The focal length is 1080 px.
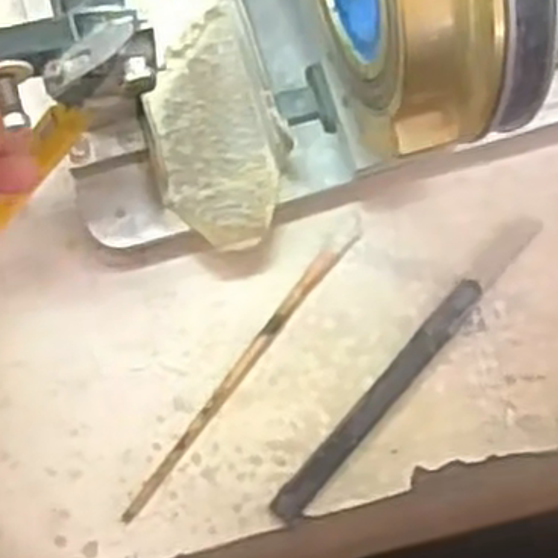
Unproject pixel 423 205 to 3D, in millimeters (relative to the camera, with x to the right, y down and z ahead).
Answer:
(62, -32, 471)

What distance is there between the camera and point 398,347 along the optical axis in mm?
462

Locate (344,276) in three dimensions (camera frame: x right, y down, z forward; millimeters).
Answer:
(28, -1, 463)

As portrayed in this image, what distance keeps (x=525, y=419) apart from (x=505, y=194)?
9.7 centimetres

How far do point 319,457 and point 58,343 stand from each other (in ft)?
0.389

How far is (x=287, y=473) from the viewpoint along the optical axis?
45.0 centimetres

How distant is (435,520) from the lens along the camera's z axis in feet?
1.505

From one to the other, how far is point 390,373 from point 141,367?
0.341 feet

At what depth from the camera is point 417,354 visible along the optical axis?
1.505 feet

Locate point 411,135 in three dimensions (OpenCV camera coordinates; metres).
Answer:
(0.041, -0.045, 0.338)

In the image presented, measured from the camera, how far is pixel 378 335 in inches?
18.21

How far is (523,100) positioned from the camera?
318 mm

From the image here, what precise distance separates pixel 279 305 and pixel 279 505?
83mm

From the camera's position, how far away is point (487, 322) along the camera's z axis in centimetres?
47.1

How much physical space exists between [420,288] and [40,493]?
0.182 metres

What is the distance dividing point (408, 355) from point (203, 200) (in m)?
0.108

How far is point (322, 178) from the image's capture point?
45.8 cm

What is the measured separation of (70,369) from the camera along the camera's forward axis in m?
0.450
